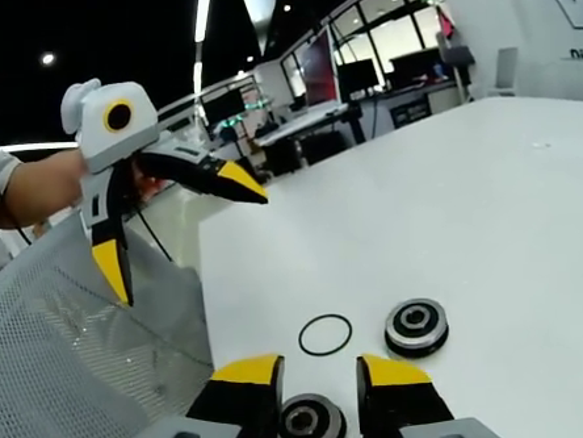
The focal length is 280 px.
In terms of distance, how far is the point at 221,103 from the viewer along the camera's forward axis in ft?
9.959

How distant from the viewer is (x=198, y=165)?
22.2 centimetres

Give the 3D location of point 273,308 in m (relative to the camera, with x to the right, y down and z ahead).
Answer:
(-0.018, 0.085, 0.257)

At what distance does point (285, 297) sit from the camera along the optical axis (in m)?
0.264

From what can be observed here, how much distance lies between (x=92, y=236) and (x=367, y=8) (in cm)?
431.5

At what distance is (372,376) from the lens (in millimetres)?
81

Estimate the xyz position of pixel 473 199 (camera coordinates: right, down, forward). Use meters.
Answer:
(0.215, -0.023, 0.279)

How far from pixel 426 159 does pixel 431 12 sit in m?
3.190

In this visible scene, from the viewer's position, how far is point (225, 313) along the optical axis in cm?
27.7

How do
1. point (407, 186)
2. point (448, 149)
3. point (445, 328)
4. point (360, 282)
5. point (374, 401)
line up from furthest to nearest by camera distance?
1. point (448, 149)
2. point (407, 186)
3. point (360, 282)
4. point (445, 328)
5. point (374, 401)

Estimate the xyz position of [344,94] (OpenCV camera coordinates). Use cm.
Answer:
(14.1, -34.7, 70.8)

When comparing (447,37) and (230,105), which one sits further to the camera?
(230,105)

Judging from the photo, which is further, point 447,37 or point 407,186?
point 447,37

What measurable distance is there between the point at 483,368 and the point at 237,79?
16.726 ft

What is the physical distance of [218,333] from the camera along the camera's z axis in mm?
252

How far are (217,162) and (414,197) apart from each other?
0.818 ft

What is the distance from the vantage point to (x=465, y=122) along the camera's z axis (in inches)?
21.81

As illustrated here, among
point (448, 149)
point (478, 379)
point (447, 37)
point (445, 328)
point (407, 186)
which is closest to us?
point (478, 379)

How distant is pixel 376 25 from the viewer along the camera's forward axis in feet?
10.139

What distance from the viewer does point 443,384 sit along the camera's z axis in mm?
129

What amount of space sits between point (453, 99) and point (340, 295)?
2.301 metres

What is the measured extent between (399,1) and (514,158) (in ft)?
11.686

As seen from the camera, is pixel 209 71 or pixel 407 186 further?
pixel 209 71
